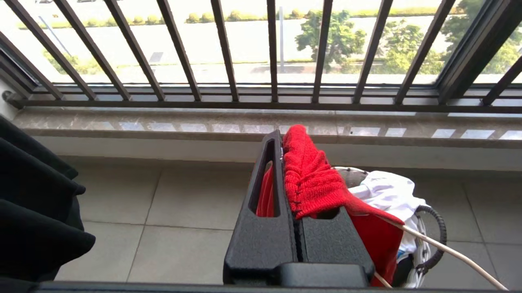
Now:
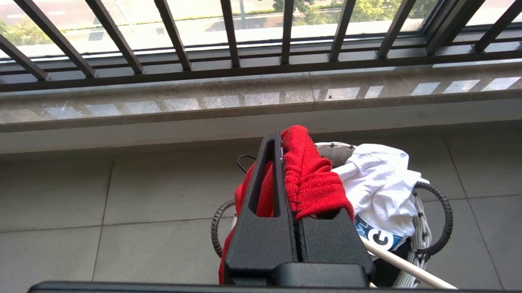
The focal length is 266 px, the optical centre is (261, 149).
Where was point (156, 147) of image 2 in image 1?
[198, 164]
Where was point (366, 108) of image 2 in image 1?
[383, 146]
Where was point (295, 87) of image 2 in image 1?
[322, 122]
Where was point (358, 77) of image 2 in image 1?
[378, 118]
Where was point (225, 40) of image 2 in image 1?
[269, 81]
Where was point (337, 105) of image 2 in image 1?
[357, 140]
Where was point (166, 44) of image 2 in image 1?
[223, 81]
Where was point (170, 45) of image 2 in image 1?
[226, 81]
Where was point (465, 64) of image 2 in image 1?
[476, 115]
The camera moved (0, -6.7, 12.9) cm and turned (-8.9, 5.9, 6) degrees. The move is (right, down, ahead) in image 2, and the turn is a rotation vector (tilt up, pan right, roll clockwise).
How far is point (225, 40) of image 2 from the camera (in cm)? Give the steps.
Match in image 1: (269, 81)
Lens distortion: small
Corrected for the turn = (269, 81) rotated by (8.9, -5.9, -6) degrees = (231, 35)
Disparity in x = 231 - 225 = 6 px, too small to triangulate
Depth ≈ 71.8 cm
